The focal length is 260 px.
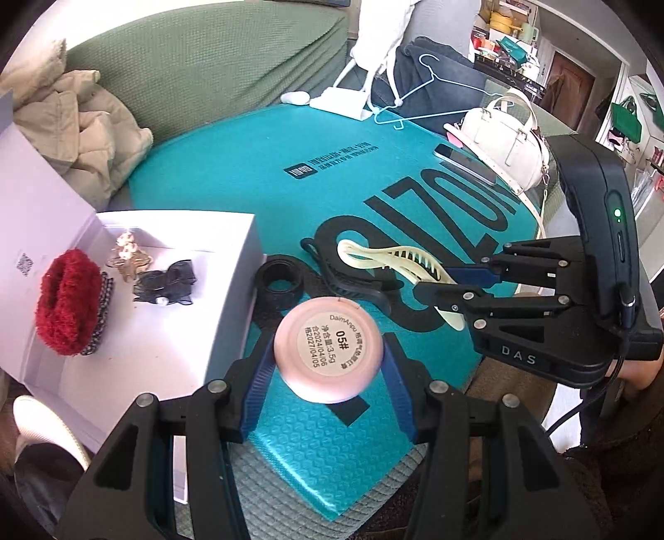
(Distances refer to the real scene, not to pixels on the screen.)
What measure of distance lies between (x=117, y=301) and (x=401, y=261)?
0.284 meters

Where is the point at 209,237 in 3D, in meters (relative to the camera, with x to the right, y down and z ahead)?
(-0.118, -0.030, 0.232)

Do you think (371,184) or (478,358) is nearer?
(478,358)

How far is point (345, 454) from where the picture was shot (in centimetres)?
15.3

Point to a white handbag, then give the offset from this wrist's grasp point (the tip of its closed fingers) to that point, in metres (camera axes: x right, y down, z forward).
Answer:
(502, 133), offset (0.378, -0.329, 0.272)

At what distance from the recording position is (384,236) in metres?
0.293

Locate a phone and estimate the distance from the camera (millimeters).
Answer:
[465, 162], 440 millimeters

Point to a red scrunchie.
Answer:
[69, 299]

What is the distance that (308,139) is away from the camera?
431mm

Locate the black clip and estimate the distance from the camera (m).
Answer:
(344, 281), 0.228 m

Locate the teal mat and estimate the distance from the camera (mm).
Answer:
(232, 174), 347 mm

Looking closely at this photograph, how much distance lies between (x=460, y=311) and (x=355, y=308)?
80 mm

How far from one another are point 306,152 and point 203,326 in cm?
32.4

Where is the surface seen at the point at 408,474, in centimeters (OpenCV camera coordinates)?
(6.8, 17.6, 15.9)

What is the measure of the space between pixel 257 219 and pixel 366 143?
275 millimetres

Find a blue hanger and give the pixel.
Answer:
(431, 91)

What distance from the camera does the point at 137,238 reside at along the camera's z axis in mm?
238

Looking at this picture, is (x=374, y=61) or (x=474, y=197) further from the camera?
(x=374, y=61)

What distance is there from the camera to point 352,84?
2.258 ft

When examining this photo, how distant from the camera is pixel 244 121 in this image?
1.554 feet

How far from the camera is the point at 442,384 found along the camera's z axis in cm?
7.6

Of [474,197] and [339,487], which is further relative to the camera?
[474,197]

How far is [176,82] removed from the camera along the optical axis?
37.8cm
